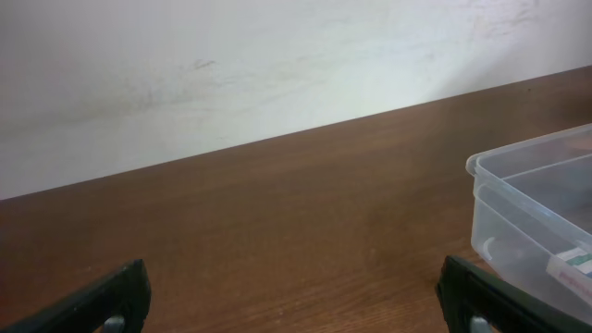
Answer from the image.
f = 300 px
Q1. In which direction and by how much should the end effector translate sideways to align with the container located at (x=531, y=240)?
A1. 18.1 cm right, approximately.

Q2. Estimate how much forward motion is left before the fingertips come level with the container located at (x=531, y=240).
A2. About 11.0 cm, forward only.

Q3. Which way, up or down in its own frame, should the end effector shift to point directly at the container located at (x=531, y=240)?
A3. You'd move down.

